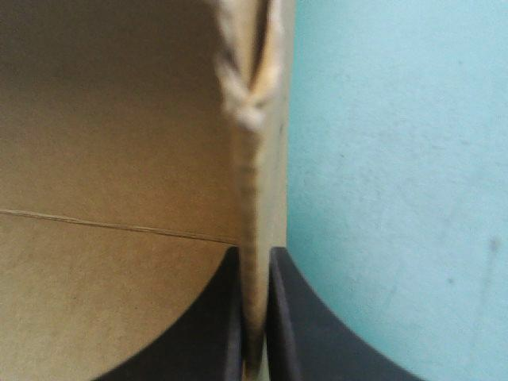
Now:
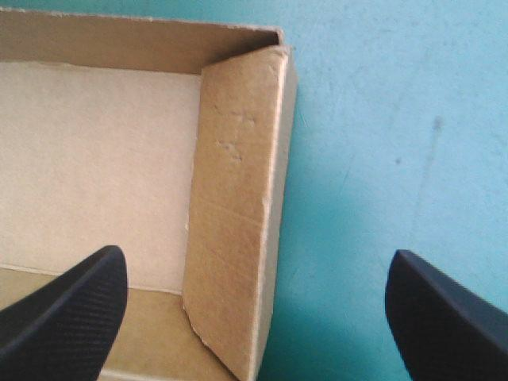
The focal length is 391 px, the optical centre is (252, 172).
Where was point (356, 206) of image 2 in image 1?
[403, 328]
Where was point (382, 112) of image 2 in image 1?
[432, 226]
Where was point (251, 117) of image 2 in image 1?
moved
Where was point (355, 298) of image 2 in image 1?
out of view
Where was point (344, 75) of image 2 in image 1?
[392, 185]
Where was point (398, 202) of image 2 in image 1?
[452, 329]
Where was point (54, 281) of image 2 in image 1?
on the gripper
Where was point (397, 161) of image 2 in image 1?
[449, 281]
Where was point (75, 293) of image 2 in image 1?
on the gripper
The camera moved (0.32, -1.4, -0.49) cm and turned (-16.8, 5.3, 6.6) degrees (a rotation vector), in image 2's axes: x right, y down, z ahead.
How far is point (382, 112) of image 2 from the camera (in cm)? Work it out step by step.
Same point in image 1: (432, 226)
Lens distortion: small
Without the rotation = (432, 226) rotated by (16.8, -5.3, -6.6) degrees = (390, 92)
Shift in y = 92 - 112 = -20 px
Pixels from centre = 92 - 172 = -80 px
Depth = (focal length · move down - pixels from centre · move ahead) / shift = (391 · (-1.4) - (-80) · (-0.49)) / (-20) = (-547.4 - 39.2) / (-20) = -586.6 / (-20) = 29.3 cm
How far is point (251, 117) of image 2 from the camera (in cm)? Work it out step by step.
Same point in image 1: it moved, so can't triangulate
Estimated depth ≈ 21.4 cm
